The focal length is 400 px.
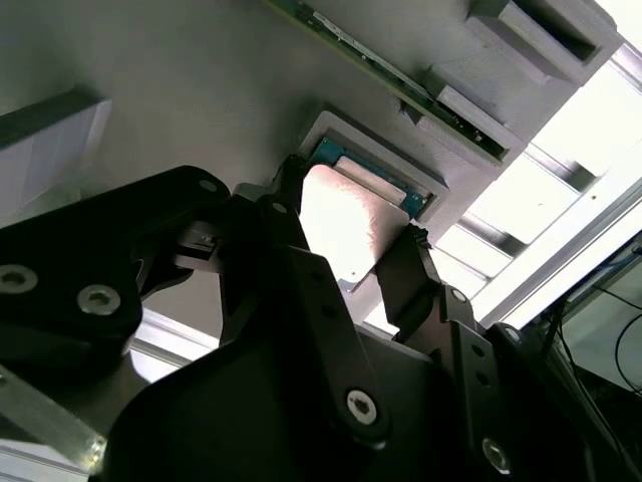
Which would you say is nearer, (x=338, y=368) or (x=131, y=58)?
(x=338, y=368)

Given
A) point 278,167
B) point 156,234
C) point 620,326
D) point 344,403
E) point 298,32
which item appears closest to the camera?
point 344,403

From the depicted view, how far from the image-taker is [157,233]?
0.089 meters

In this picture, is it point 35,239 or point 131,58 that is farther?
point 131,58

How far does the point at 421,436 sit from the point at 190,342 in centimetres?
18.0

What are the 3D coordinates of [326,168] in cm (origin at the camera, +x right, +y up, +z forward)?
(0.3, 2.5, 13.9)

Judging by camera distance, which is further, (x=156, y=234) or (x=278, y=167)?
(x=278, y=167)

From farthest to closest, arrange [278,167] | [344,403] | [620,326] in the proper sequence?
[620,326]
[278,167]
[344,403]

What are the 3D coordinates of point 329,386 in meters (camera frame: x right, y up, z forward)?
(0.002, -0.023, 0.063)

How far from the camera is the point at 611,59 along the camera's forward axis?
141mm

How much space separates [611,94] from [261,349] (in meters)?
0.159

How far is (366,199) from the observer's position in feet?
0.473

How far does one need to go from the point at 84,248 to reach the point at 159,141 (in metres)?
0.092

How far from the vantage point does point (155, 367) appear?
23.4cm

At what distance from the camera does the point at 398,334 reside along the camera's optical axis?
0.127 metres

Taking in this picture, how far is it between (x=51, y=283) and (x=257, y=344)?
36 mm

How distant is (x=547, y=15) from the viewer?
0.111 meters

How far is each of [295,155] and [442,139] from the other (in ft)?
0.172

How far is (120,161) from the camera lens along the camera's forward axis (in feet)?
0.522

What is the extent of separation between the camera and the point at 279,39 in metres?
0.134

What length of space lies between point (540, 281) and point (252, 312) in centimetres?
16.1

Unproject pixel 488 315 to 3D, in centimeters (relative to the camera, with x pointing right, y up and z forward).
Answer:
(8.8, -4.0, 20.7)

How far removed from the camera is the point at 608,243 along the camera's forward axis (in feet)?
0.592
